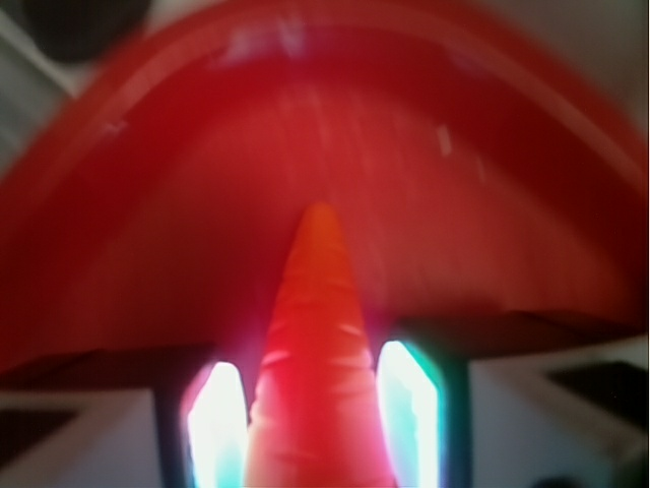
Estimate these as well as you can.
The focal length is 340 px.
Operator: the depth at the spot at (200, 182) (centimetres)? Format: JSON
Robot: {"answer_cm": 7.0}
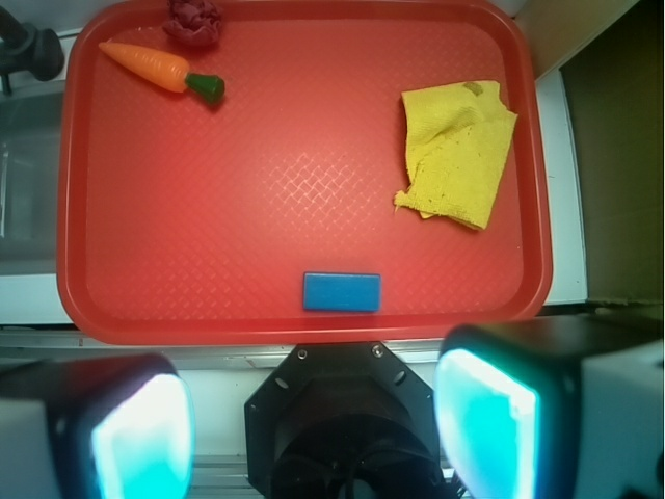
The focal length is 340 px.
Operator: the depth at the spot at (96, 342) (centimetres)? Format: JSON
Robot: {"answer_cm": 28.3}
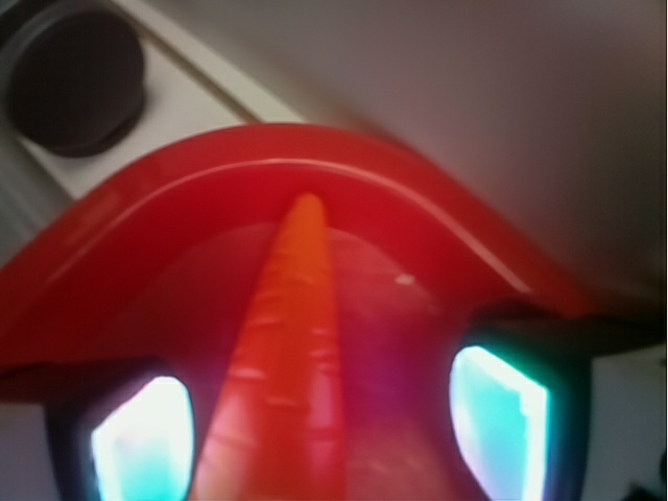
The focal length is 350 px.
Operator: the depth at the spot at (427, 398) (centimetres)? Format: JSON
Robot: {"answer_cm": 7.2}
